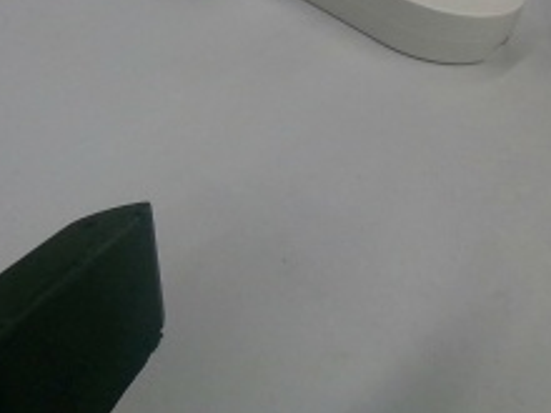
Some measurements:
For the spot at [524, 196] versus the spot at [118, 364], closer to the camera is the spot at [118, 364].
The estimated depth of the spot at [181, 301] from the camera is 184 mm.
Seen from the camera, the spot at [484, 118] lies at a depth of 254 mm.
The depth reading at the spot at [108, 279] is 80 mm.
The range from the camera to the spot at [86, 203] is 208 mm.
